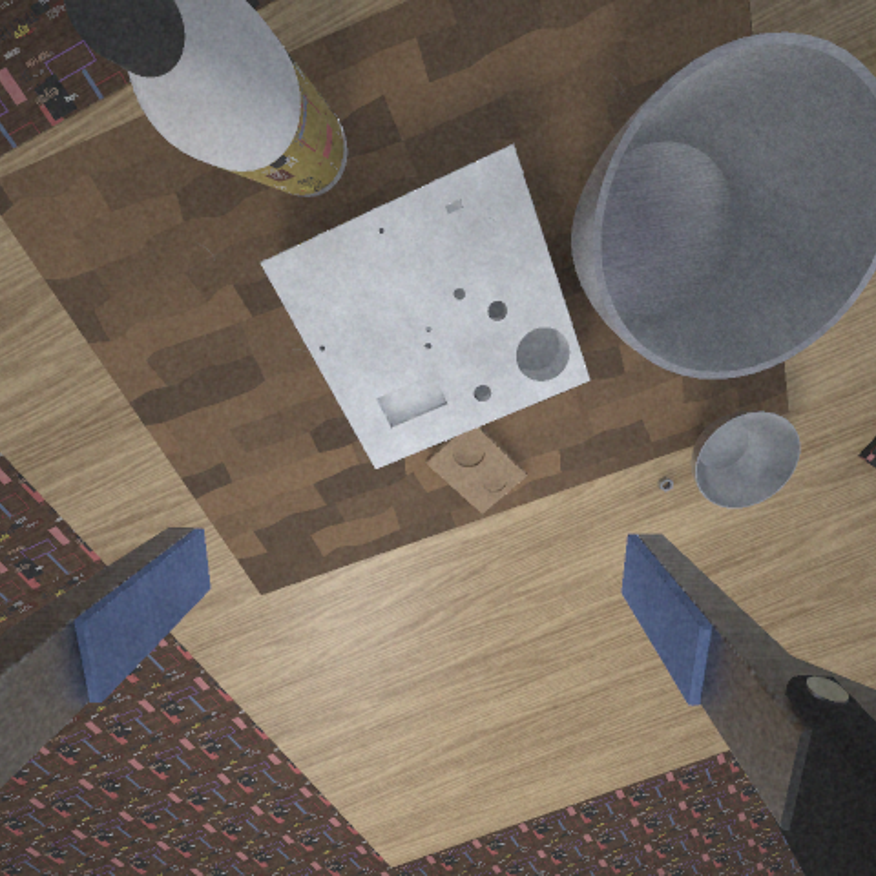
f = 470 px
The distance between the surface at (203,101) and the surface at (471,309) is 20.3 cm.
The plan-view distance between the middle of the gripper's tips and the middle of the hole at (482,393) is 5.5 cm.
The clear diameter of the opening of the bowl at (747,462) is 9.5 cm.
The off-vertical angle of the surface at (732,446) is 90 degrees.
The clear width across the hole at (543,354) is 4.3 cm.
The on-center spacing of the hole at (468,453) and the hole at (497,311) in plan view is 13.6 cm.
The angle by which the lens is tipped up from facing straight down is 22 degrees.
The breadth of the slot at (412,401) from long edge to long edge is 2.8 cm.
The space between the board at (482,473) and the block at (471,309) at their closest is 0.7 cm.
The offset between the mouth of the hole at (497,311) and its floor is 1.9 cm.
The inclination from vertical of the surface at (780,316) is 7 degrees.
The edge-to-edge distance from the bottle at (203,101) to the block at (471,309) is 3.0 cm.
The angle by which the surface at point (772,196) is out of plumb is 12 degrees.
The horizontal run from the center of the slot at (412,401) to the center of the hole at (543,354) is 11.1 cm.
